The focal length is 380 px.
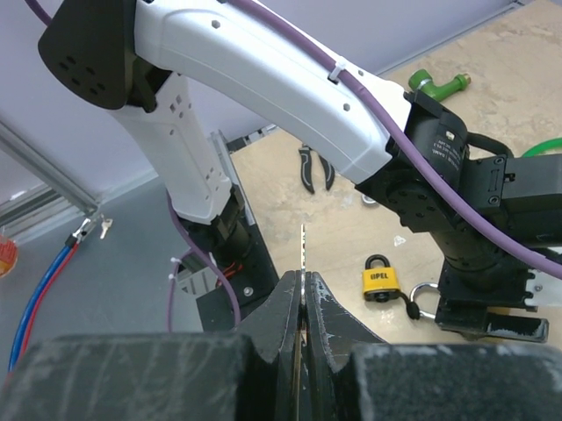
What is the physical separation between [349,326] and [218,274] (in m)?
0.50

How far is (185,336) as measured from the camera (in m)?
0.04

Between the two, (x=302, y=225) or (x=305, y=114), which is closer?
(x=305, y=114)

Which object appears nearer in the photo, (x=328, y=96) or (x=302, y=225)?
(x=328, y=96)

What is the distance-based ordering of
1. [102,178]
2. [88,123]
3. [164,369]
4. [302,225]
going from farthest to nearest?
[102,178], [88,123], [302,225], [164,369]

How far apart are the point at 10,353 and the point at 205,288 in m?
0.35

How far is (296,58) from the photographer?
0.798 feet

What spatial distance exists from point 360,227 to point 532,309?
0.28m

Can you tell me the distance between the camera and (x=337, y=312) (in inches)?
3.79

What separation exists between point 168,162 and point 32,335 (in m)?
0.47

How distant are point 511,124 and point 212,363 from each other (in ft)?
2.24

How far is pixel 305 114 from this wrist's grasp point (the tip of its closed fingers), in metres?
0.14

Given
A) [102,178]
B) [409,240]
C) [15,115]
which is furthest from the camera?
[102,178]

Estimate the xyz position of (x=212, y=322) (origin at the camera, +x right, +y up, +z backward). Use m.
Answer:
(-0.099, -0.162, -0.557)

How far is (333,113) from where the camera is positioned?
245 mm

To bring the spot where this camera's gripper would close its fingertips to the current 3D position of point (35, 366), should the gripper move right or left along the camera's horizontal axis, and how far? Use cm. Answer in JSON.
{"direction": "left", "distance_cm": 3.0}

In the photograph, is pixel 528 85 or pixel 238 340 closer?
pixel 238 340

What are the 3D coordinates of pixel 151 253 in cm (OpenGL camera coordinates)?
(-22.1, -7.3, -67.0)

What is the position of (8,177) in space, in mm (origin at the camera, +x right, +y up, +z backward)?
(-633, 76, -929)

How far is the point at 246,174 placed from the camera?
2.342 feet

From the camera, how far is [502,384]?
0.097 feet

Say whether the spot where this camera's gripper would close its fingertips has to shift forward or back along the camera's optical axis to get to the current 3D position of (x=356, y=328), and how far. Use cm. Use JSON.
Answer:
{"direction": "back", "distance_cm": 6.2}

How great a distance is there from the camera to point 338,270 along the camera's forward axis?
0.54 metres

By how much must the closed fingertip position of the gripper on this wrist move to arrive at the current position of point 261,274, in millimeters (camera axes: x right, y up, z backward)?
(-38, -66, -421)

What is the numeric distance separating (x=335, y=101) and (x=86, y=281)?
60.6cm

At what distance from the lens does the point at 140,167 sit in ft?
2.60

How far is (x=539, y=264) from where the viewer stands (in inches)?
9.68
